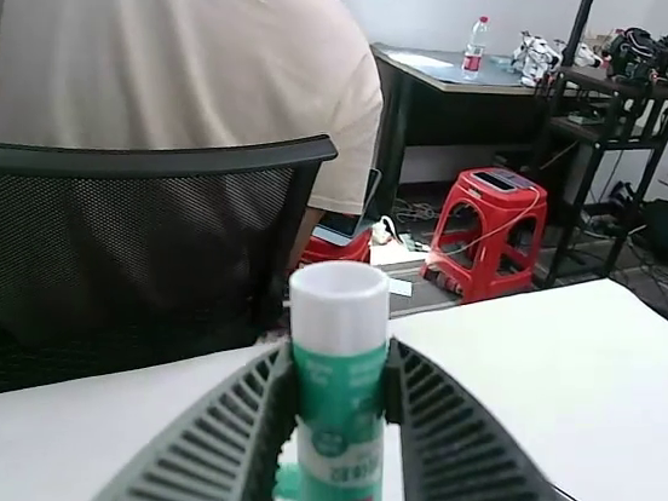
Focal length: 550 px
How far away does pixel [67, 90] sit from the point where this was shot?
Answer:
52.4 centimeters
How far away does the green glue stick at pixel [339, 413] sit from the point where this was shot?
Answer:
11.7 centimeters
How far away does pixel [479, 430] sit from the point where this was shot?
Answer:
9.4 centimeters
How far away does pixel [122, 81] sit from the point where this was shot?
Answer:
53.1 centimeters
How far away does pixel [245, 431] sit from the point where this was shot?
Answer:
9.2 centimeters
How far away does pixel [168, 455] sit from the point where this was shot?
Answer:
8.6 centimeters
